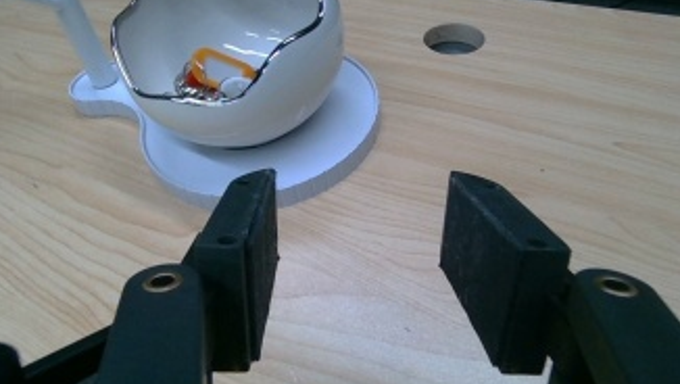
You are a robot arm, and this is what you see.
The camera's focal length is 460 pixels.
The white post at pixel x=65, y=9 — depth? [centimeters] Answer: Around 31 centimeters.
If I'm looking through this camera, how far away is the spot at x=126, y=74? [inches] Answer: It's roughly 10 inches from the lens.
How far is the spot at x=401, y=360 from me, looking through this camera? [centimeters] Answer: Depth: 21 centimeters.
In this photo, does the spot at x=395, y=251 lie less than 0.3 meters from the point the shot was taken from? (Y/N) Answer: Y
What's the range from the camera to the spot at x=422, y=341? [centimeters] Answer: Approximately 21 centimeters.
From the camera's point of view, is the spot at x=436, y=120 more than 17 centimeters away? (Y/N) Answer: Y
